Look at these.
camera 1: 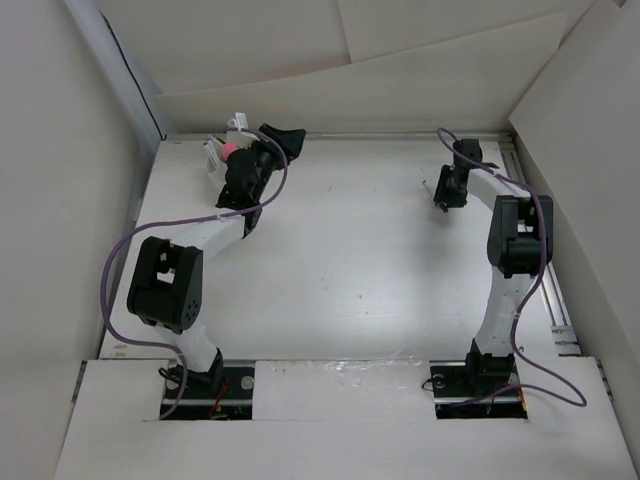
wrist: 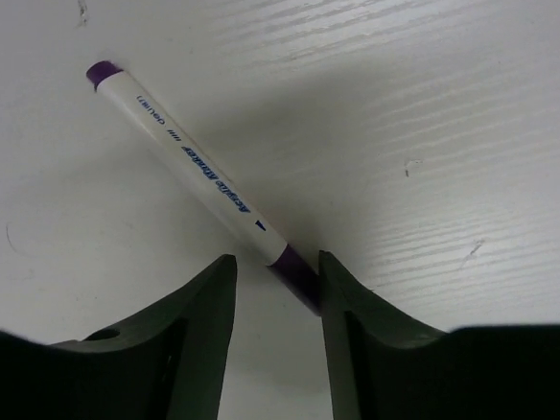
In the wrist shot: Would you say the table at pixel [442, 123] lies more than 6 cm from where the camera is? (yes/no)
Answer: Yes
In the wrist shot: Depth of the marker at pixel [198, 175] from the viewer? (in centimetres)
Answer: Around 14.5 cm
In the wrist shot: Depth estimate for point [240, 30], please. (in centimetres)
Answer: Around 12.7 cm
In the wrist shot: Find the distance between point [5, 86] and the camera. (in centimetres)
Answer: Around 14.3 cm
